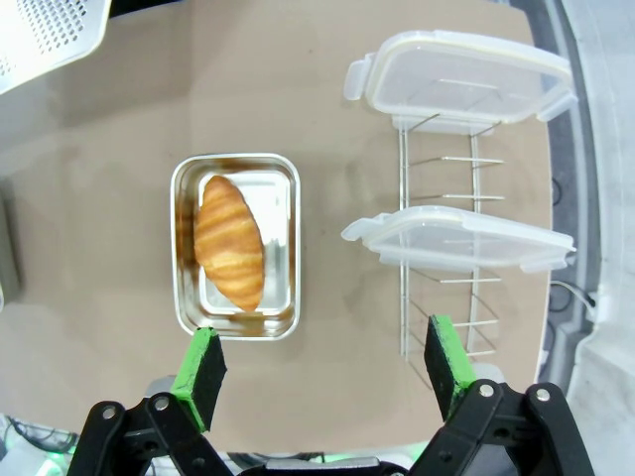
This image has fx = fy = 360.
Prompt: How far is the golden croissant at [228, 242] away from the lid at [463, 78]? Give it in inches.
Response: 10.6 in or so.

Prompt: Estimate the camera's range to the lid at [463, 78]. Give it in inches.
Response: It's roughly 11.0 in from the lens.

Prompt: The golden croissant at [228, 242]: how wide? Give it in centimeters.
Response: Approximately 7.0 cm.

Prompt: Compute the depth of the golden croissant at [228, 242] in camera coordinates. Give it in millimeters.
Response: The camera is 349 mm from the golden croissant at [228, 242].

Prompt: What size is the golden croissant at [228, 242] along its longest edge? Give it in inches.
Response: Maybe 4.9 in.

